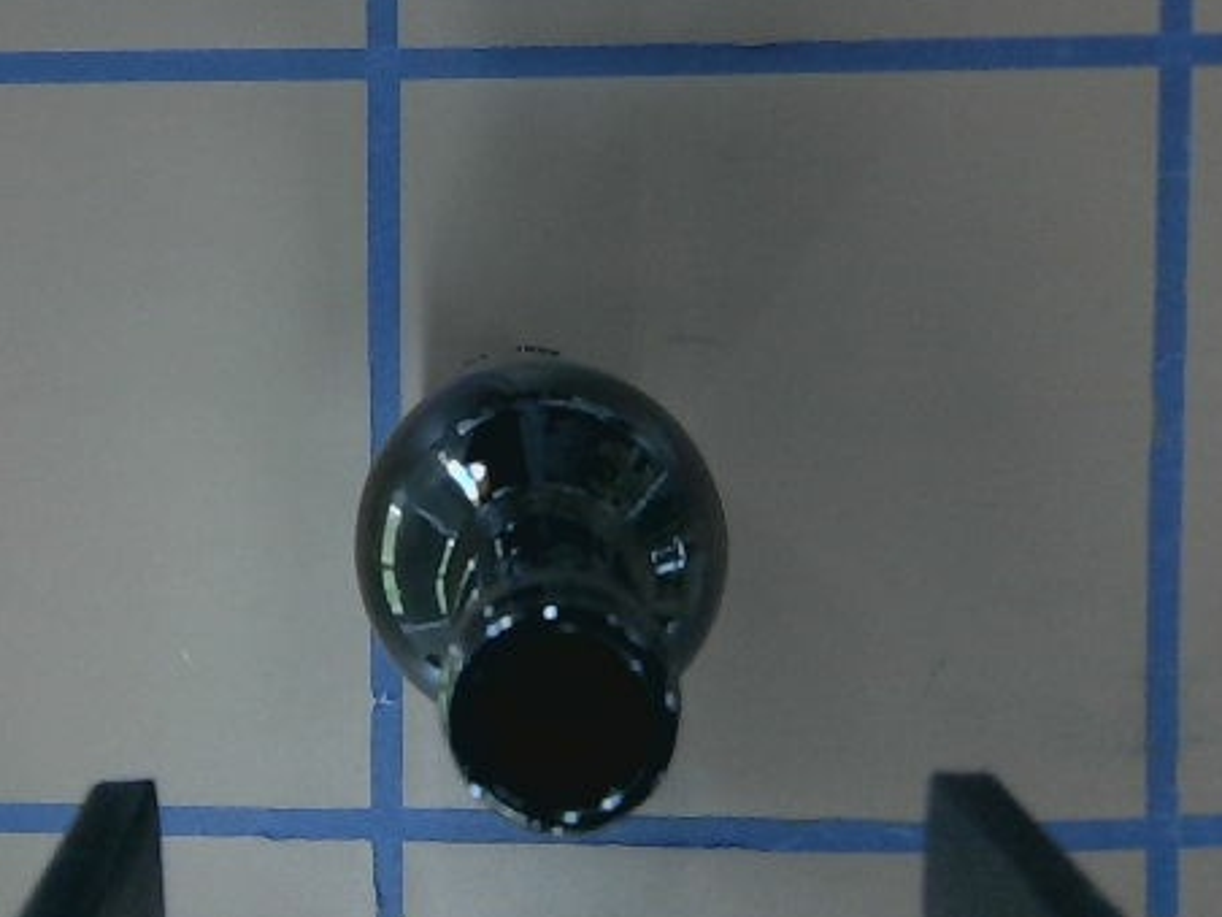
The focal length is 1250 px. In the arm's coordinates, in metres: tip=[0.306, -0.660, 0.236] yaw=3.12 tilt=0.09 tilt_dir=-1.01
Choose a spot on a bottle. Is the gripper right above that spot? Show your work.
Bottle: at (571, 601)
Going straight down, the gripper lands at: (534, 805)
Error right in the picture ~ 0.004 m
Error up in the picture ~ 0.029 m
Picture right, in the arm's axes = (cos(yaw), sin(yaw)) = (cos(3.12), sin(3.12)) = (-1.000, 0.022)
Picture up, in the arm's axes = (-sin(yaw), cos(yaw)) = (-0.022, -1.000)
Move = error right * picture right + error up * picture up = 0.004 * (-1.000, 0.022) + 0.029 * (-0.022, -1.000) = (-0.005, -0.029) m
Target = tip + move = (0.306, -0.660) + (-0.005, -0.029) = (0.301, -0.689) m
Distance to move = sqrt((-0.005)**2 + (-0.029)**2) = 0.029 m
Lined up (within 0.02 m)? 0.029 >= 0.02, so no
